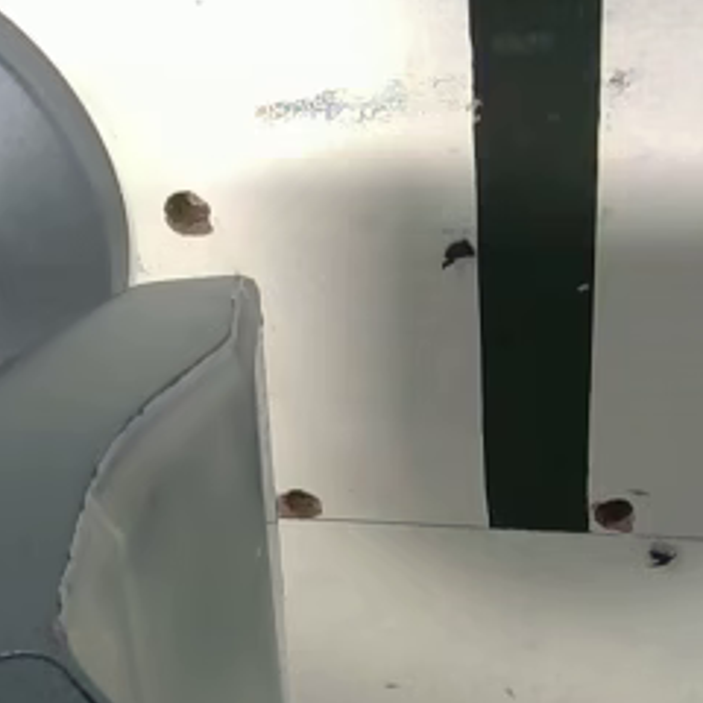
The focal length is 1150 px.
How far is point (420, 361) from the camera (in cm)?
21.9
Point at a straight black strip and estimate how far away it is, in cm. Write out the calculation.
Location: (537, 101)
Endpoints: (473, 111), (599, 111)
Size in the image = 599 − 473 = 126 px
Physical size ≈ 2.0 cm
Distance = focal length × physical size ÷ size in the image = 1150 × 2.0 ÷ 126 = 18.3 cm
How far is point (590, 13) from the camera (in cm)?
17.6
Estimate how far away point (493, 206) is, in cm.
19.7
